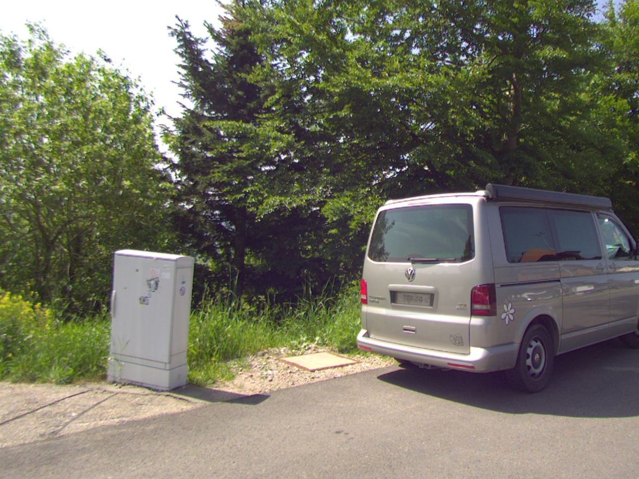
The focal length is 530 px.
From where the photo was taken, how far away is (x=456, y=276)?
492 cm

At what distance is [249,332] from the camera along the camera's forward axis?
15.9 meters

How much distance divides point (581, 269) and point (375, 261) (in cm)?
230

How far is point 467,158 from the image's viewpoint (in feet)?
32.0

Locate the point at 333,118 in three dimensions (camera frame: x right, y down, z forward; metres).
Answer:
(0.30, -2.37, 10.75)

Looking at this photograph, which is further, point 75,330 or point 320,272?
point 320,272

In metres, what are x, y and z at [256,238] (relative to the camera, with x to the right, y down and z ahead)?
(-1.68, -0.03, 14.53)

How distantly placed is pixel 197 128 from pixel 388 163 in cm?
471

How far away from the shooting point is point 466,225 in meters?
4.90

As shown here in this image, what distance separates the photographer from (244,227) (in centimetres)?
1378

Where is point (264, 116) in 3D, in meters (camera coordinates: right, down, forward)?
(-1.23, -2.68, 12.08)

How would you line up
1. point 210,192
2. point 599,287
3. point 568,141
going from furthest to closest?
point 210,192, point 568,141, point 599,287

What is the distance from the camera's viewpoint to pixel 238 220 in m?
13.6

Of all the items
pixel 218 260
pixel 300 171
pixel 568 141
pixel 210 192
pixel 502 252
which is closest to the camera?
pixel 502 252

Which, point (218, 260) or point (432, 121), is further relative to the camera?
point (218, 260)

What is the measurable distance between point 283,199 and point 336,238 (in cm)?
159

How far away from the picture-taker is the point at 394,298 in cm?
573

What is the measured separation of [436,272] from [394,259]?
0.59m

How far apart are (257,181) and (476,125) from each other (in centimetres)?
451

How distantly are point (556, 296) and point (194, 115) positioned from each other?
34.2 ft

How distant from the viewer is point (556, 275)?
17.4ft

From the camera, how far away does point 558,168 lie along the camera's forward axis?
10.8 meters

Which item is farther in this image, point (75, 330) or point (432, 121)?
point (432, 121)
